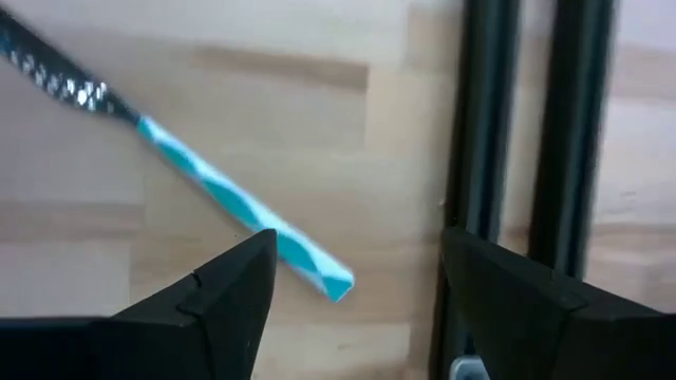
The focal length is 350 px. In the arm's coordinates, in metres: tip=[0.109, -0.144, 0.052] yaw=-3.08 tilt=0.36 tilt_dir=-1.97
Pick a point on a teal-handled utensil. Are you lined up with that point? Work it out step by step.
Teal-handled utensil: at (238, 206)
Where the gripper would land: (336, 219)
Gap right in the picture ≈ -0.047 m
Gap up in the picture ≈ 0.008 m
Picture right, in the arm's axes = (cos(yaw), sin(yaw)) = (cos(-3.08), sin(-3.08)) = (-0.998, -0.062)
Picture up, in the arm's axes = (-sin(yaw), cos(yaw)) = (0.062, -0.998)
Move = gap right · picture right + gap up · picture up = -0.047 · (-0.998, -0.062) + 0.008 · (0.062, -0.998) = (0.047, -0.005) m
Goal = tip + move = (0.109, -0.144) + (0.047, -0.005) = (0.156, -0.149) m
Distance to move = √(0.047² + (-0.005)²) = 0.047 m
Lined up (within 0.02 m)? 0.047 ≥ 0.02, so no
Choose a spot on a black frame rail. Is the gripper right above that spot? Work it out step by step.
Black frame rail: at (567, 158)
Where the gripper would land: (336, 219)
Gap right in the picture ≈ 0.124 m
Gap up in the picture ≈ 0.030 m
Picture right, in the arm's axes = (cos(yaw), sin(yaw)) = (cos(-3.08), sin(-3.08)) = (-0.998, -0.062)
Picture up, in the arm's axes = (-sin(yaw), cos(yaw)) = (0.062, -0.998)
Move = gap right · picture right + gap up · picture up = 0.124 · (-0.998, -0.062) + 0.030 · (0.062, -0.998) = (-0.122, -0.038) m
Goal = tip + move = (0.109, -0.144) + (-0.122, -0.038) = (-0.013, -0.182) m
Distance to move = √((-0.122)² + (-0.038)²) = 0.128 m
Lined up (within 0.02 m)? 0.128 ≥ 0.02, so no
